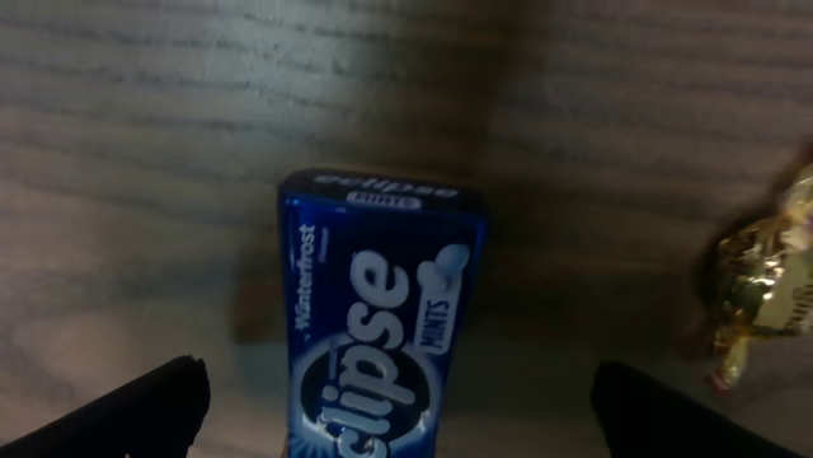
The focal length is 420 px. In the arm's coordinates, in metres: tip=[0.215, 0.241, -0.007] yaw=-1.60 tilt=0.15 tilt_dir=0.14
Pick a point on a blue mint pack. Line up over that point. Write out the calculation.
Blue mint pack: pixel (379, 319)
Where the gripper would land: (405, 360)
Offset right in the picture ≈ -0.005 m
Offset up in the picture ≈ 0.020 m
Picture right, in the arm's axes = (cos(yaw), sin(yaw)) = (cos(-1.60), sin(-1.60)) = (-0.029, -1.000)
Picture up, in the arm's axes = (-sin(yaw), cos(yaw)) = (1.000, -0.029)
Move = offset right · picture right + offset up · picture up = -0.005 · (-0.029, -1.000) + 0.020 · (1.000, -0.029) = (0.020, 0.004) m
Target = tip + move = (0.215, 0.241) + (0.020, 0.004) = (0.235, 0.245) m
Length of the move = √(0.020² + 0.004²) = 0.02040 m
Lined up already (within 0.02 m)? 0.02040 ≥ 0.02, so no
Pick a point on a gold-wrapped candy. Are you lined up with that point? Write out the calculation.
Gold-wrapped candy: pixel (762, 272)
Where the gripper would land: (405, 360)
Offset right in the picture ≈ 0.075 m
Offset up in the picture ≈ 0.026 m
Picture right, in the arm's axes = (cos(yaw), sin(yaw)) = (cos(-1.60), sin(-1.60)) = (-0.029, -1.000)
Picture up, in the arm's axes = (-sin(yaw), cos(yaw)) = (1.000, -0.029)
Move = offset right · picture right + offset up · picture up = 0.075 · (-0.029, -1.000) + 0.026 · (1.000, -0.029) = (0.024, -0.076) m
Target = tip + move = (0.215, 0.241) + (0.024, -0.076) = (0.239, 0.165) m
Length of the move = √(0.024² + (-0.076)²) = 0.080 m
Lined up (within 0.02 m)? 0.080 ≥ 0.02, so no
